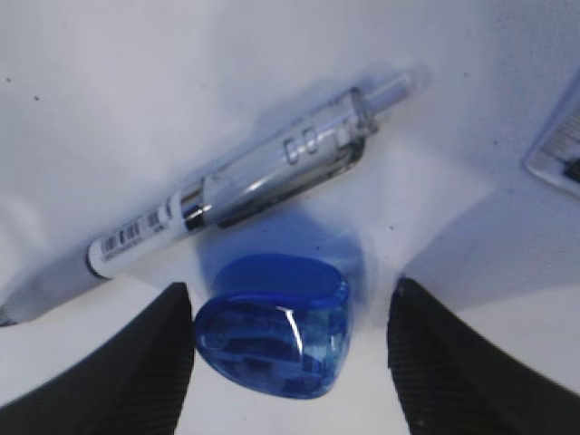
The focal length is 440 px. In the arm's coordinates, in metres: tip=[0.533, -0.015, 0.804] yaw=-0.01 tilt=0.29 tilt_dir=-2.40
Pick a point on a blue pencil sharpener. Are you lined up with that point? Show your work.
Blue pencil sharpener: at (273, 333)
Where the gripper would land: (287, 293)
Offset right in the image ~ -0.001 m
Offset up in the image ~ -0.002 m
Image right, in the arm's axes = (cos(yaw), sin(yaw)) = (cos(-0.01), sin(-0.01)) = (1.000, -0.010)
Image up, in the arm's axes = (-sin(yaw), cos(yaw)) = (0.010, 1.000)
Move = offset right * image right + offset up * image up = -0.001 * (1.000, -0.010) + (-0.002) * (0.010, 1.000) = (-0.001, -0.002) m
New position = tip + move = (0.533, -0.015) + (-0.001, -0.002) = (0.532, -0.017) m
Distance to move = sqrt((-0.001)**2 + (-0.002)**2) = 0.002 m
Lined up (within 0.02 m)? 0.002 < 0.02, so yes
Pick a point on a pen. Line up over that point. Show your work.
Pen: at (321, 145)
Where the gripper would land: (287, 293)
Offset right in the image ~ 0.007 m
Offset up in the image ~ 0.046 m
Image right, in the arm's axes = (cos(yaw), sin(yaw)) = (cos(-0.01), sin(-0.01)) = (1.000, -0.010)
Image up, in the arm's axes = (-sin(yaw), cos(yaw)) = (0.010, 1.000)
Move = offset right * image right + offset up * image up = 0.007 * (1.000, -0.010) + 0.046 * (0.010, 1.000) = (0.007, 0.046) m
New position = tip + move = (0.533, -0.015) + (0.007, 0.046) = (0.540, 0.031) m
Distance to move = sqrt(0.007**2 + 0.046**2) = 0.047 m
Lined up before moving (within 0.02 m)? 0.047 >= 0.02, so no
